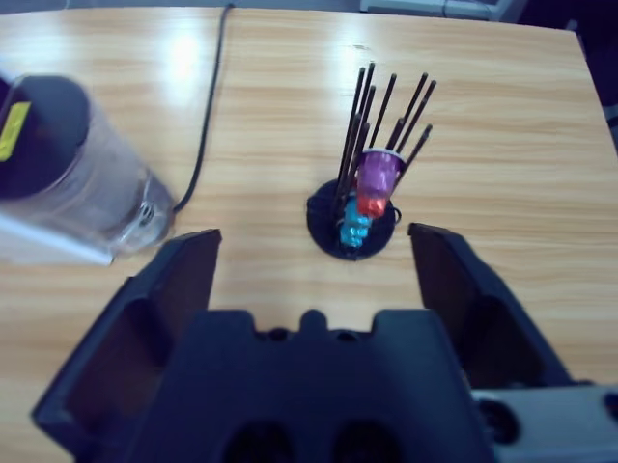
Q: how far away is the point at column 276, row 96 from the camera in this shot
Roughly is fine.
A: 16 inches
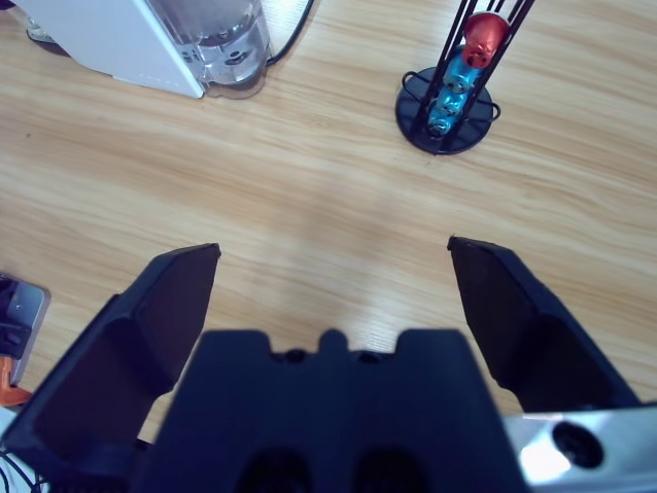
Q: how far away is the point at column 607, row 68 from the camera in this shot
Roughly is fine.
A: 14 inches
